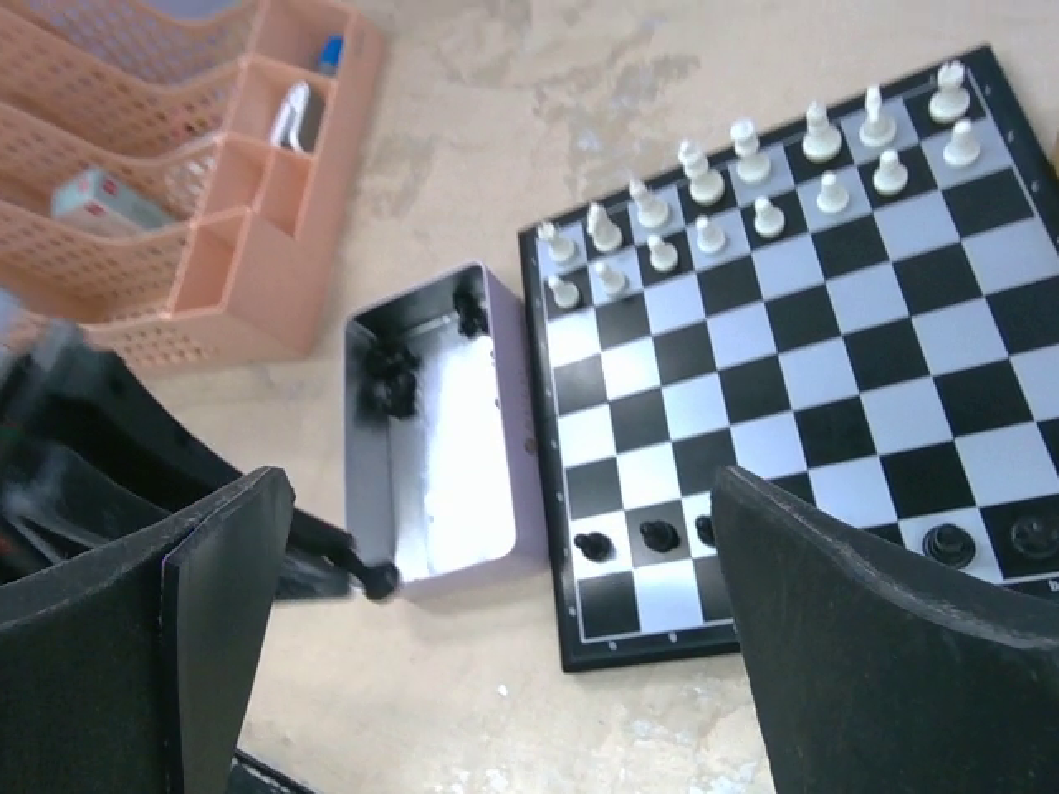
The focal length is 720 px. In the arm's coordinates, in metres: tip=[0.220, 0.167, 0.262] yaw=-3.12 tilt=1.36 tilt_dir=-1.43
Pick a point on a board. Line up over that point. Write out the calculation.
Board: pixel (881, 356)
Spot straight below the gripper: (756, 623)
Gap right in the picture ~ 0.078 m
Gap up in the picture ~ 0.118 m
Picture right, in the arm's axes = (cos(yaw), sin(yaw)) = (cos(-3.12), sin(-3.12)) = (-1.000, -0.022)
Picture up, in the arm's axes = (-sin(yaw), cos(yaw)) = (0.022, -1.000)
Move = gap right * picture right + gap up * picture up = 0.078 * (-1.000, -0.022) + 0.118 * (0.022, -1.000) = (-0.075, -0.120) m
Goal = tip + move = (0.220, 0.167) + (-0.075, -0.120) = (0.145, 0.047) m
Distance to move = sqrt((-0.075)**2 + (-0.120)**2) = 0.142 m
Lined up already (within 0.02 m)? 0.142 >= 0.02, so no
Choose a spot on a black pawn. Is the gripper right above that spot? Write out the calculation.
Black pawn: pixel (593, 545)
Spot straight below the gripper: (756, 623)
Gap right in the picture ~ -0.073 m
Gap up in the picture ~ 0.044 m
Picture right, in the arm's axes = (cos(yaw), sin(yaw)) = (cos(-3.12), sin(-3.12)) = (-1.000, -0.022)
Picture up, in the arm's axes = (-sin(yaw), cos(yaw)) = (0.022, -1.000)
Move = gap right * picture right + gap up * picture up = -0.073 * (-1.000, -0.022) + 0.044 * (0.022, -1.000) = (0.074, -0.042) m
Goal = tip + move = (0.220, 0.167) + (0.074, -0.042) = (0.294, 0.125) m
Distance to move = sqrt(0.074**2 + (-0.042)**2) = 0.085 m
Lined up (within 0.02 m)? 0.085 >= 0.02, so no
